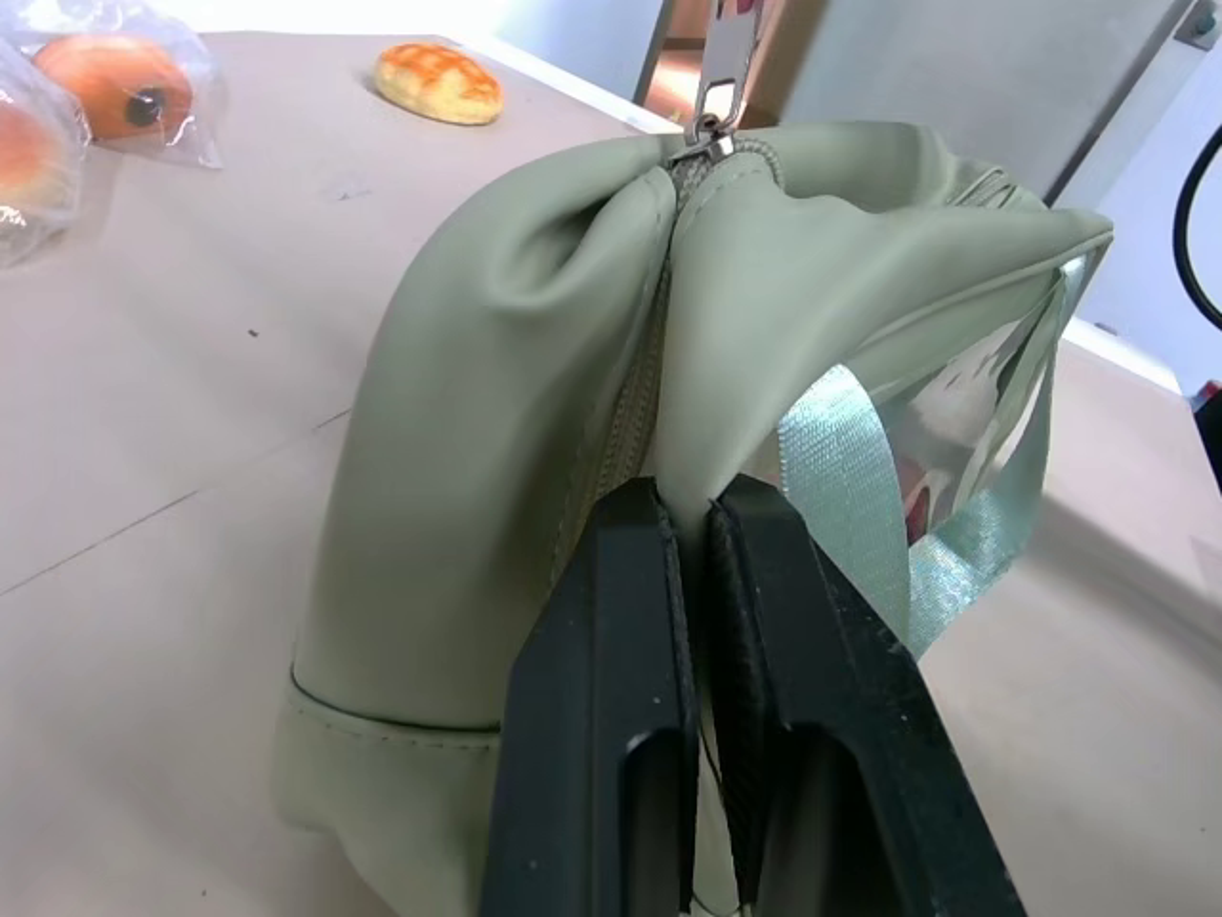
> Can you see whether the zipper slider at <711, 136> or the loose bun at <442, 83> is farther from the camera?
loose bun
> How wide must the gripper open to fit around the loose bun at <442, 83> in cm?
9.8
